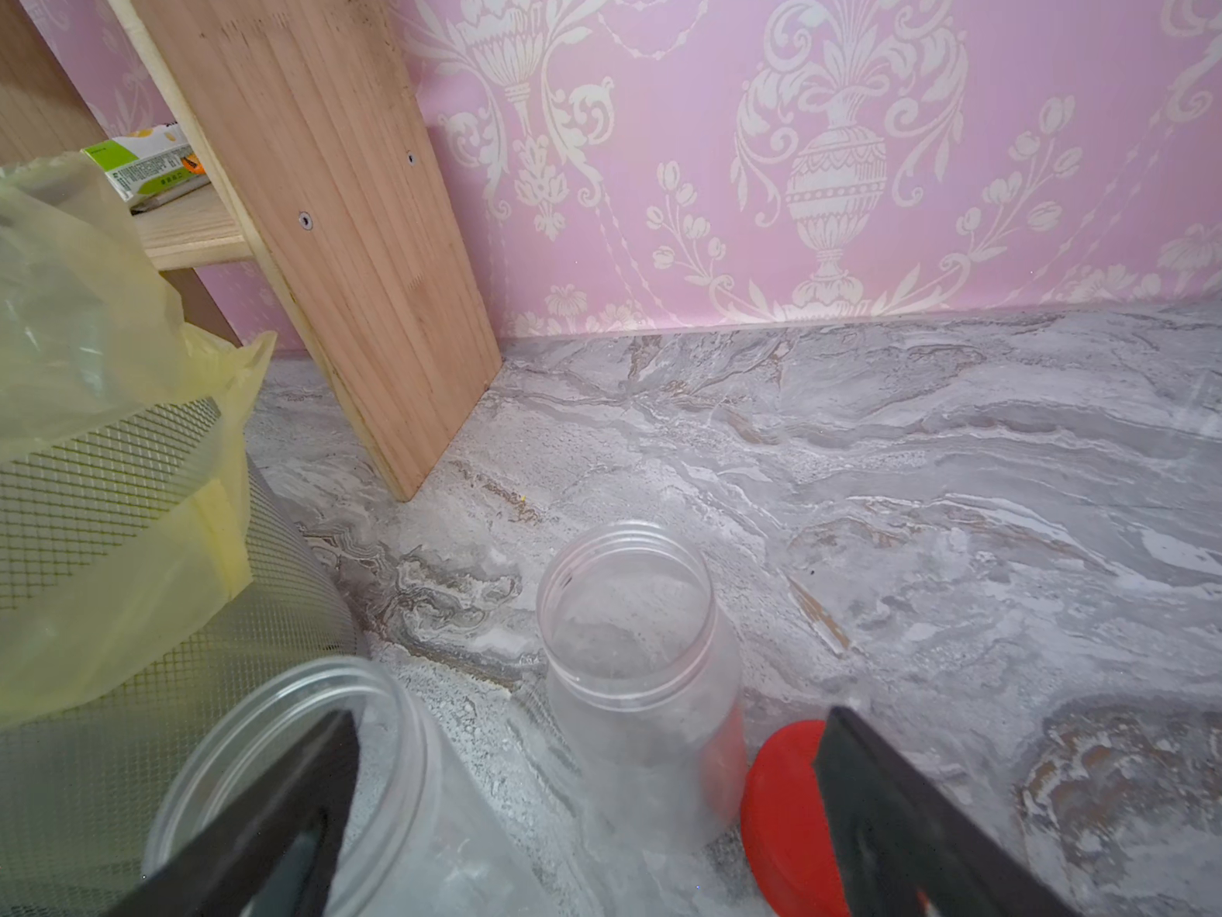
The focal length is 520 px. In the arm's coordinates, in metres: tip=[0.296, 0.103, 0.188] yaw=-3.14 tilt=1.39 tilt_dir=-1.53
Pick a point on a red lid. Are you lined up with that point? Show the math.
Red lid: at (786, 817)
Where the gripper would land if it went straight down: below the picture
Gap right in the picture: about 0.050 m
Gap up in the picture: about 0.037 m
Picture right, in the arm's axes = (cos(yaw), sin(yaw)) = (cos(-3.14), sin(-3.14)) = (-1.000, -0.002)
Picture up, in the arm's axes = (-sin(yaw), cos(yaw)) = (0.002, -1.000)
Move = gap right * picture right + gap up * picture up = 0.050 * (-1.000, -0.002) + 0.037 * (0.002, -1.000) = (-0.050, -0.037) m
Goal = tip + move = (0.296, 0.103) + (-0.050, -0.037) = (0.246, 0.066) m
Distance to move = sqrt((-0.050)^2 + (-0.037)^2) = 0.062 m
Lined up (within 0.02 m)? 0.062 >= 0.02, so no
